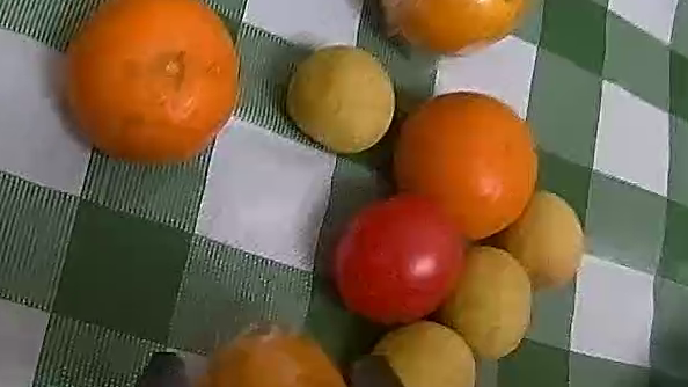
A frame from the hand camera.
**Question:** In terms of actual size, which is smaller: the small yellow fruit at pixel column 338, row 101 or the orange at pixel column 152, row 70?
**Answer:** The small yellow fruit.

**Question:** Determine whether the orange at pixel column 152, row 70 must move left or right to become horizontally centred in the image.
**Answer:** Right.

**Question:** Quick one: the red tomato at pixel column 402, row 248 narrower than 4.5 centimetres? Write 1 for yes and 0 for no.
**Answer:** 1

**Question:** With respect to the picture, does the red tomato at pixel column 402, row 248 head down or up to reach the orange at pixel column 152, row 70?
**Answer:** Up.

